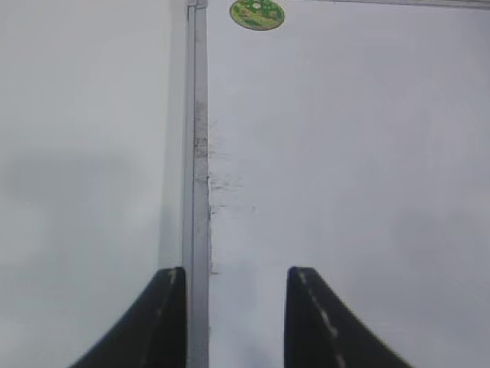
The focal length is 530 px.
> In the gripper's frame, what is the left/right and up/down move toward the round green sticker at pixel (255,13)? Use a full sentence.
The end effector points straight at the round green sticker at pixel (255,13) after shifting 22mm right and 33mm up.
> Robot, how far forward along the gripper's axis is the round green sticker at pixel (255,13) from your fingertips? Use a full sentence.
Looking down the gripper's axis, the fingertips are behind the round green sticker at pixel (255,13) by 409mm.
